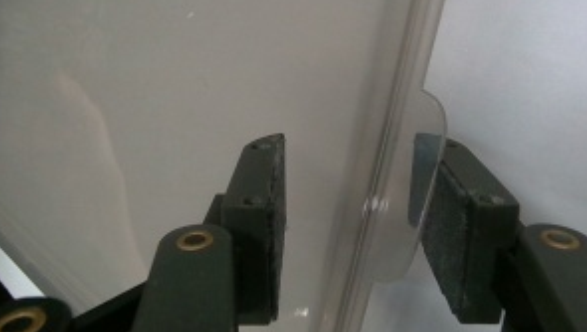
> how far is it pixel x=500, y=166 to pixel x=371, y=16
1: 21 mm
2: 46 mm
2
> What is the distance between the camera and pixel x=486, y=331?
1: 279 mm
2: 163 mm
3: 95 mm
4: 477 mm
3
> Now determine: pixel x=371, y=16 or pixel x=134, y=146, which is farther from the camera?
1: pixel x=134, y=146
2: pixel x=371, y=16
1
